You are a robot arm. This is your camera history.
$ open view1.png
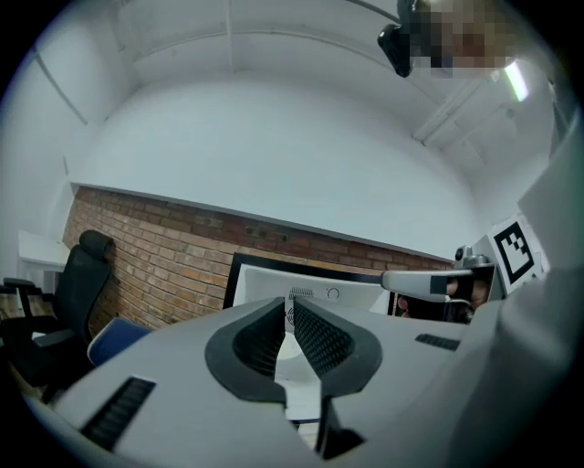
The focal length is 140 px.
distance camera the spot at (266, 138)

0.719 m

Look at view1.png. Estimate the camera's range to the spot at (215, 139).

0.670 m

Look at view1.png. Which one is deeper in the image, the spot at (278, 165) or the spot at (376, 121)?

the spot at (376, 121)

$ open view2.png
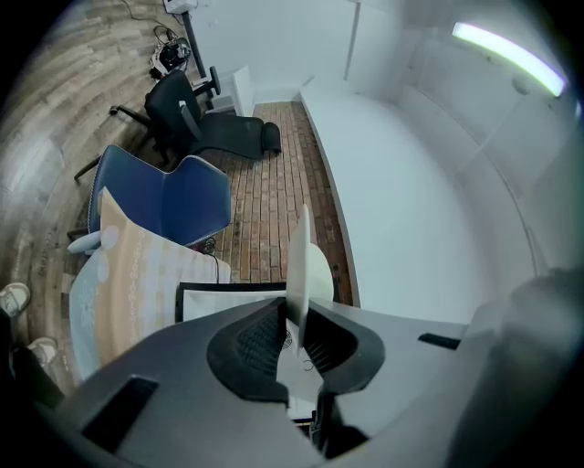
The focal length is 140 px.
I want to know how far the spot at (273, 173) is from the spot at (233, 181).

0.325 m

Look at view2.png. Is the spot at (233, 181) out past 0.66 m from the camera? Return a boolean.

true

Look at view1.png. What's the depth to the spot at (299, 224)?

0.629 m

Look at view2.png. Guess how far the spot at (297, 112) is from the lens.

1.469 m

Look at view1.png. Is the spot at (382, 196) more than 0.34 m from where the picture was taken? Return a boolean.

true

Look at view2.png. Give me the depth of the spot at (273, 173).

1.034 m

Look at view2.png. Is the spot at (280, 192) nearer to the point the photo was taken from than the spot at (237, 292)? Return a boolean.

false

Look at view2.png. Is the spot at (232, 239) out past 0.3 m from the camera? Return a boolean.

true

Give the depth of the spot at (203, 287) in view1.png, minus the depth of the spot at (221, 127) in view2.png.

-0.263 m

